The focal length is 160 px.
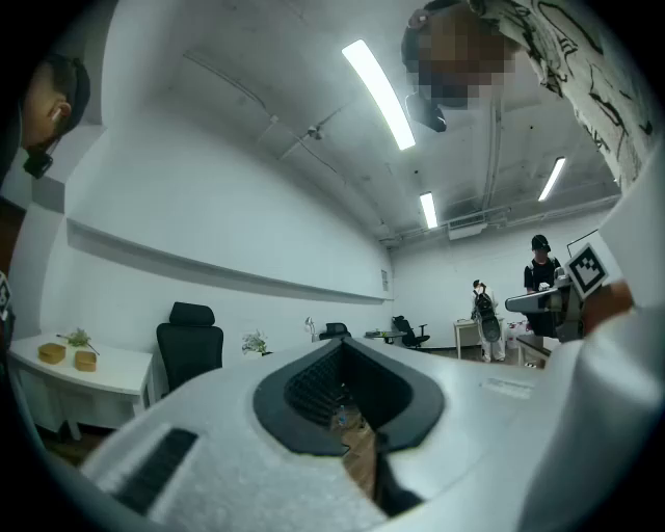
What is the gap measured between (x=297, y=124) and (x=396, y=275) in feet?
13.844

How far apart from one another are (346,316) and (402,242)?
3.011 m

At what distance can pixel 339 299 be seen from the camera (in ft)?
8.128

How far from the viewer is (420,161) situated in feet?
6.805

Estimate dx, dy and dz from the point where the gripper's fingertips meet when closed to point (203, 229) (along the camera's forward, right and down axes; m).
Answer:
(0.900, -1.058, -0.326)

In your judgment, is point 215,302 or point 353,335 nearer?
point 215,302

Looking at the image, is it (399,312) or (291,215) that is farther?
(399,312)

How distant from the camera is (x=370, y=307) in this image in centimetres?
324.4

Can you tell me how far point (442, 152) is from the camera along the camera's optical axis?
185.1 centimetres

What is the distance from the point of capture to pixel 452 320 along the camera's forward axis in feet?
10.822

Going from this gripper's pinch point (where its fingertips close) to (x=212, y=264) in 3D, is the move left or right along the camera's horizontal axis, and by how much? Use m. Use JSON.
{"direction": "left", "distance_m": 0.969}

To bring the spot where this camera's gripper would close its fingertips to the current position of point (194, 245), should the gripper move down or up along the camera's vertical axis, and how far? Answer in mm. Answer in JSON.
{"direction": "up", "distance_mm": 187}

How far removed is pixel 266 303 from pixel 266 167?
1.563 meters

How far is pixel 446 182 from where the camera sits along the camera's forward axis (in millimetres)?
2405

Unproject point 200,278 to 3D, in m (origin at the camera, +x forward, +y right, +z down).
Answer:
(1.043, -1.109, 0.126)

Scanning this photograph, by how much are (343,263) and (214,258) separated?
71.28 inches

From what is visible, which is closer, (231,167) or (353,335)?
(231,167)

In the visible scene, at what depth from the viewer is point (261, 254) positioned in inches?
55.65

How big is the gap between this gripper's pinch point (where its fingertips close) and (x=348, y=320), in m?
2.633

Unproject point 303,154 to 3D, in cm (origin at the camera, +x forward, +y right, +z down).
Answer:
(181.3, -42.6, -144.7)

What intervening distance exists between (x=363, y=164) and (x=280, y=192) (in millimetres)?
1362

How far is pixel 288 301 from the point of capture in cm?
172.0

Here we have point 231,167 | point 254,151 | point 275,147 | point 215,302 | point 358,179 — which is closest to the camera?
point 215,302

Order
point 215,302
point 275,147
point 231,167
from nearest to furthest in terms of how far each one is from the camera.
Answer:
point 215,302
point 231,167
point 275,147

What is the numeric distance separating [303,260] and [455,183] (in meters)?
3.113

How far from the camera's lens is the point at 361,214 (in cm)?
313.3

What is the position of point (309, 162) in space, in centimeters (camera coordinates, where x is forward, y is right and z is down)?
(194.2, -37.4, -140.0)
